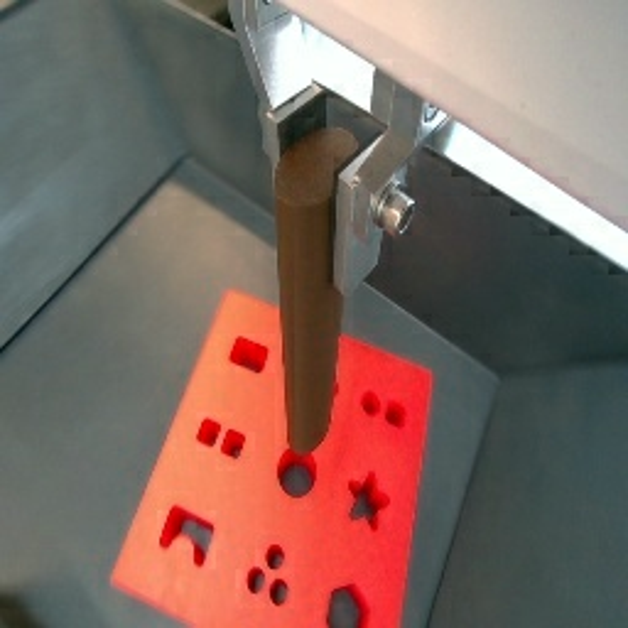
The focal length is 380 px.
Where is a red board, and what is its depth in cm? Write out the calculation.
Location: (217, 538)
Edges: (168, 440), (409, 537)
Span in the image = √((409 - 168)² + (537 - 440)²) = 260 px
True span ≈ 22.6 cm
Distance = focal length · true span / span in the image = 380 · 22.6 / 260 = 33.0 cm
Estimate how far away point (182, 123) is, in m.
0.55
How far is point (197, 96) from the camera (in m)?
0.51
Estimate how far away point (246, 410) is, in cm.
36.8
